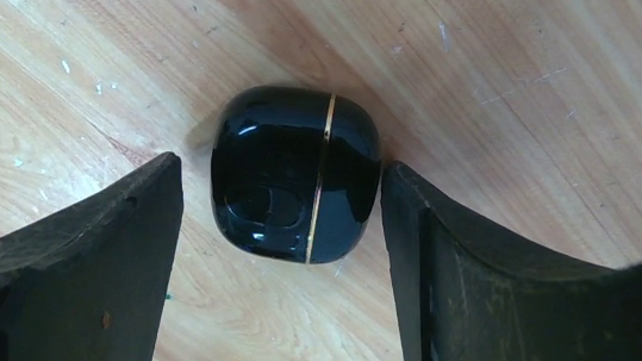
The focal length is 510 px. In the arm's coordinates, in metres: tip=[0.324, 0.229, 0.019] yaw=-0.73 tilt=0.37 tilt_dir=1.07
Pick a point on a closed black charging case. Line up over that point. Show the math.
Closed black charging case: pixel (295, 173)
Spot straight below the gripper: (280, 167)
Offset right in the picture ≈ 0.007 m
Offset up in the picture ≈ 0.010 m
Picture right, in the arm's axes = (cos(yaw), sin(yaw)) = (cos(-0.73), sin(-0.73)) = (0.745, -0.667)
Picture up, in the arm's axes = (-sin(yaw), cos(yaw)) = (0.667, 0.745)
Move = offset right × picture right + offset up × picture up = 0.007 × (0.745, -0.667) + 0.010 × (0.667, 0.745) = (0.012, 0.003) m
Target = tip + move = (0.324, 0.229) + (0.012, 0.003) = (0.336, 0.232) m
Distance to move = √(0.012² + 0.003²) = 0.012 m
Lined up already (within 0.02 m)? 0.012 < 0.02, so yes
